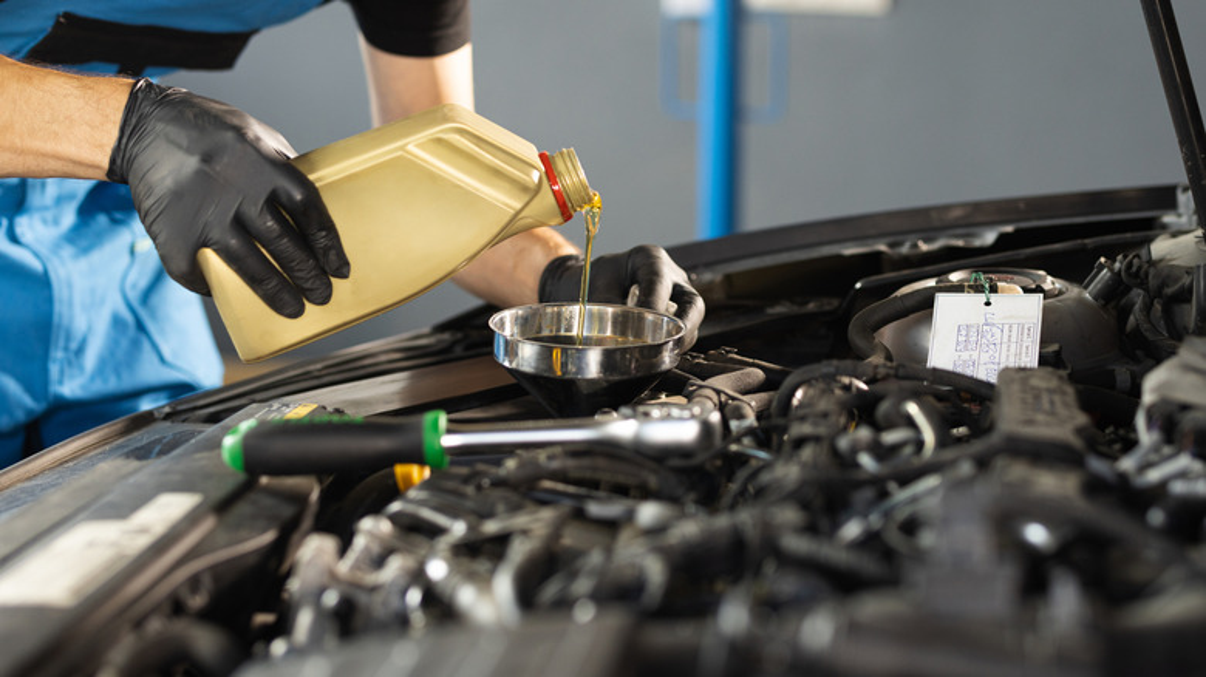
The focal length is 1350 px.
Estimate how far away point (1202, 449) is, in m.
0.563
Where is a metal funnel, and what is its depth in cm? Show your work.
Pixel: (591, 360)
Edge pixels: (495, 351), (677, 354)
Size in pixels = sqrt((677 - 495)^2 + (354 - 351)^2) = 182 px
Physical size ≈ 9.7 cm
Distance = focal length * physical size / size in pixels = 1350 * 9.7 / 182 = 72.0 cm
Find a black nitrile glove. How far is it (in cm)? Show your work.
Pixel: (226, 197)
Edge pixels: (127, 107), (328, 292)
Size in pixels = sqrt((328 - 127)^2 + (292 - 107)^2) = 273 px
Physical size ≈ 15.9 cm
Distance = focal length * physical size / size in pixels = 1350 * 15.9 / 273 = 78.6 cm
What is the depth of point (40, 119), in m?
0.848
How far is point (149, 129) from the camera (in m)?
0.803
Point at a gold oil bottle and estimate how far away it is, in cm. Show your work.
Pixel: (408, 218)
Edge pixels: (223, 317), (572, 150)
Size in pixels = sqrt((572 - 223)^2 + (317 - 150)^2) = 387 px
Physical size ≈ 22.5 cm
Distance = focal length * physical size / size in pixels = 1350 * 22.5 / 387 = 78.5 cm
